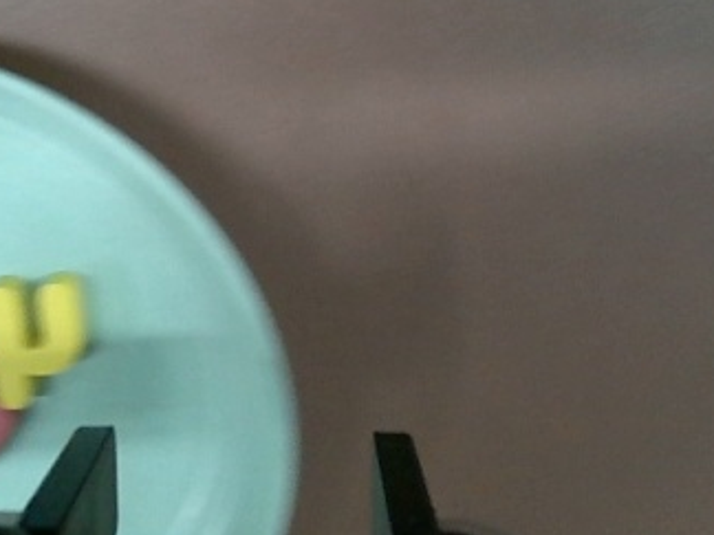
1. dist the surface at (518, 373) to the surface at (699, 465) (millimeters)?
63 mm
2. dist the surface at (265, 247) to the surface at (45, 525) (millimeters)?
110 mm
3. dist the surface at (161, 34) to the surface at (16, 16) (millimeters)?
35 mm
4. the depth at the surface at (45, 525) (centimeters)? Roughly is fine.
12 cm
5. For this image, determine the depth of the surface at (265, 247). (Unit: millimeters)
223 mm
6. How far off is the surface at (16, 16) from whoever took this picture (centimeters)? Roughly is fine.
20 cm
